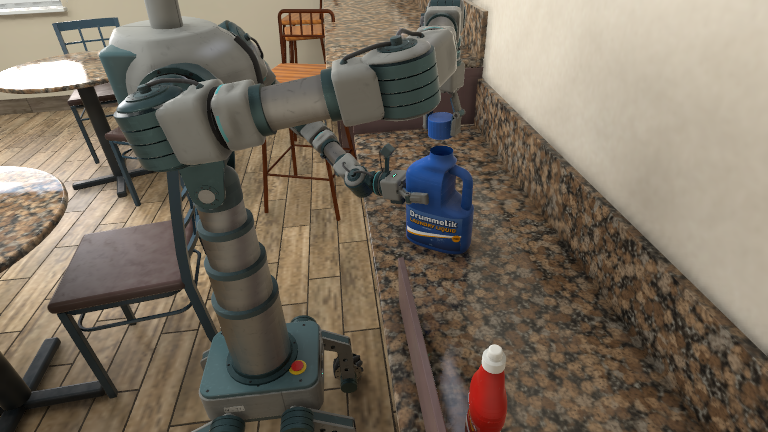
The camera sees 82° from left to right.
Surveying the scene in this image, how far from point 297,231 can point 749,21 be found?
2.112 m

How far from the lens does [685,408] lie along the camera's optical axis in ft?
2.409

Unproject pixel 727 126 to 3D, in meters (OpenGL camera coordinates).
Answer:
(0.487, 0.127, -0.631)

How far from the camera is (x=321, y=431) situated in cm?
120.6

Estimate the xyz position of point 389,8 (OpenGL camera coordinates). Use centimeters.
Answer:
(3.2, 120.7, -258.6)

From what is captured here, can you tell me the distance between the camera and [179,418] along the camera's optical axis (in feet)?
5.039

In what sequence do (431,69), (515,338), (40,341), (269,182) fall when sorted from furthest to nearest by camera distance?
(269,182)
(40,341)
(515,338)
(431,69)

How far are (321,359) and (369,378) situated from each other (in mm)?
430

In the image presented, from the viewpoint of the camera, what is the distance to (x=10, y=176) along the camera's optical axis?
145.7 cm

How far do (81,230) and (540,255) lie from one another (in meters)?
2.544

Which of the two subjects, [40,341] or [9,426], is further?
[40,341]

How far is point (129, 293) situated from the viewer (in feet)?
4.550

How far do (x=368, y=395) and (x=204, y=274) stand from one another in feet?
3.492

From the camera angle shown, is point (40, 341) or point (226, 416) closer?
point (226, 416)

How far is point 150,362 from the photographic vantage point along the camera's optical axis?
1.741 metres

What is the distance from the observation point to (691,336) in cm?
70.9

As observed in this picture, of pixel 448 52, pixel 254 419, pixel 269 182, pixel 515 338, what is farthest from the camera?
pixel 269 182

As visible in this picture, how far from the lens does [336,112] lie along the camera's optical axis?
59.0 cm

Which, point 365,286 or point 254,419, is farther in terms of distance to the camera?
point 365,286

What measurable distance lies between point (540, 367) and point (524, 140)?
695 mm

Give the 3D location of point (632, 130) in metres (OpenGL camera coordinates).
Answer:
(0.468, 0.161, -0.837)

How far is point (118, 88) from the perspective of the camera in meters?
0.714

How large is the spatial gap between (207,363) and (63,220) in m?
1.997
